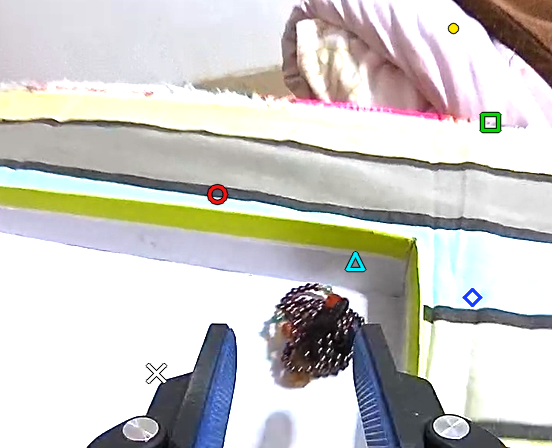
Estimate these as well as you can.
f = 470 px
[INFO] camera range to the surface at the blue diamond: 7.2 inches
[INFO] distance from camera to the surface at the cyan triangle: 7.2 inches
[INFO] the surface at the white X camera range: 6.7 inches
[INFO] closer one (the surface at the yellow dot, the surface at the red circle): The surface at the red circle
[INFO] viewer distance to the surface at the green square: 14.0 inches
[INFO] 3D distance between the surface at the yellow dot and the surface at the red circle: 12.4 inches
